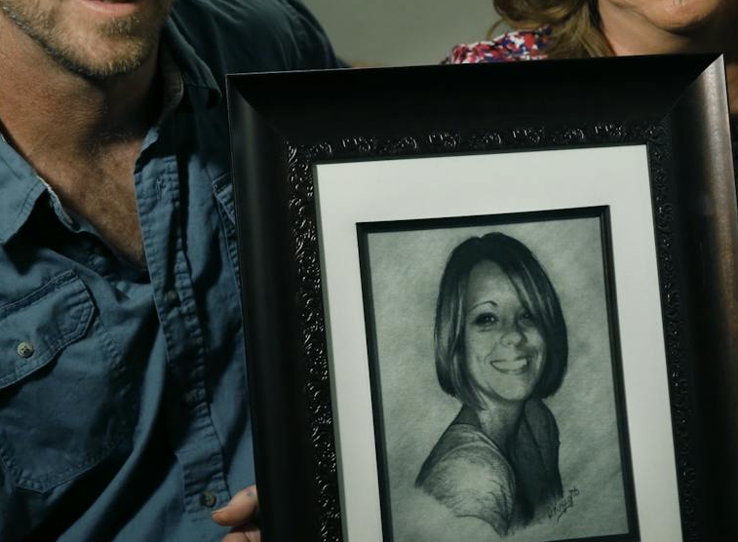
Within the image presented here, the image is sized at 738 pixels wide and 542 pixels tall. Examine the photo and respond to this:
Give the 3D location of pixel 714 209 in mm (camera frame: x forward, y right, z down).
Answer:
(1159, 311, -56)

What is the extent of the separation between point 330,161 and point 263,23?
685 mm

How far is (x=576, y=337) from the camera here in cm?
114

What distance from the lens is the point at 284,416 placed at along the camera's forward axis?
108cm

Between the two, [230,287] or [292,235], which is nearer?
[292,235]

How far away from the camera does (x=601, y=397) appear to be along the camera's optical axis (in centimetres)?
114

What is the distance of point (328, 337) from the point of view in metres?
1.09

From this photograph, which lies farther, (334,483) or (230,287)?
(230,287)

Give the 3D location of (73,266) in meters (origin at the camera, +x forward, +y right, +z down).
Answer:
(1.35, -0.31, 0.00)

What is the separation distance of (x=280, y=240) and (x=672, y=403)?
0.38 metres

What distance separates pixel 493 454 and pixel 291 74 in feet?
1.22

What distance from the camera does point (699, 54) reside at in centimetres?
119

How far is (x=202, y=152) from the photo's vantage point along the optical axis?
1466 mm

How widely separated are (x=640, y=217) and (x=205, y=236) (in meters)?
0.51

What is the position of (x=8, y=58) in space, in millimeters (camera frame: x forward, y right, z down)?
(1368, -387, -228)

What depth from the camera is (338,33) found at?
3.24m

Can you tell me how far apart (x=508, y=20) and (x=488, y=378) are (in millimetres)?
616

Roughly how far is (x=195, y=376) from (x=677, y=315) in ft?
1.77

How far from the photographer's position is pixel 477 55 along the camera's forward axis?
1.55m

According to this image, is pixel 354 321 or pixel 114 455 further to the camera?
pixel 114 455

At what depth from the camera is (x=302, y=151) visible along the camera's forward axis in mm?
1092
